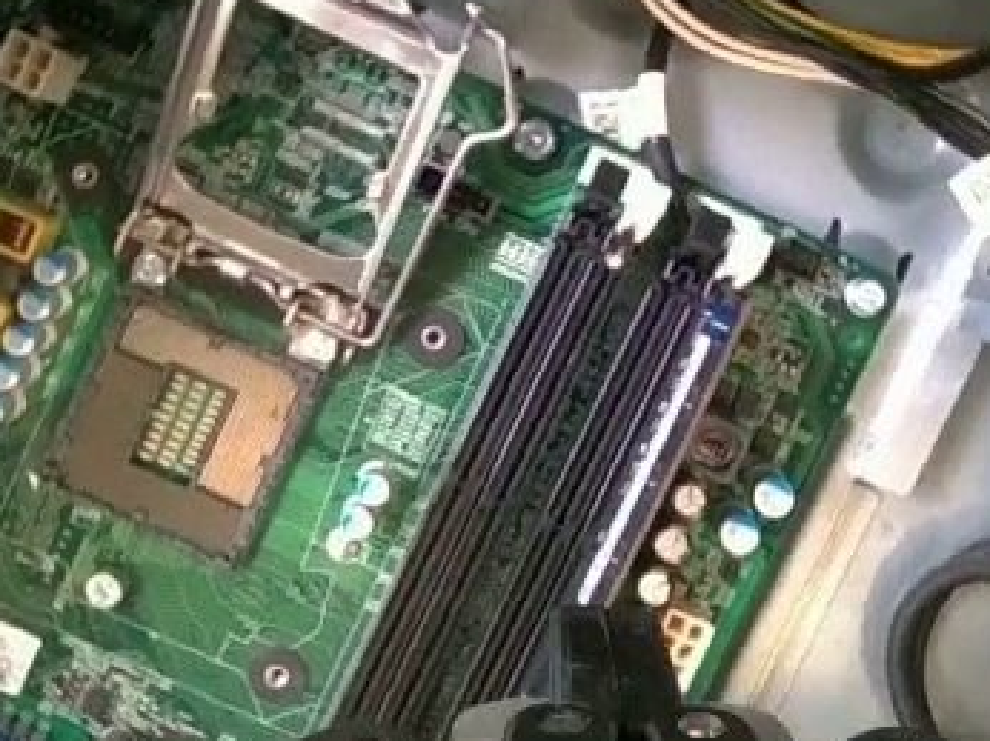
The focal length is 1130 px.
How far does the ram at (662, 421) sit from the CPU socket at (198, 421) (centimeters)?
9.1 centimeters

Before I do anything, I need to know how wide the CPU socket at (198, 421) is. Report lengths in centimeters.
4.1 centimeters

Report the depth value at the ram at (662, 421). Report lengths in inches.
8.0 inches

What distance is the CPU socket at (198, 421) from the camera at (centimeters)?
22.3 centimeters

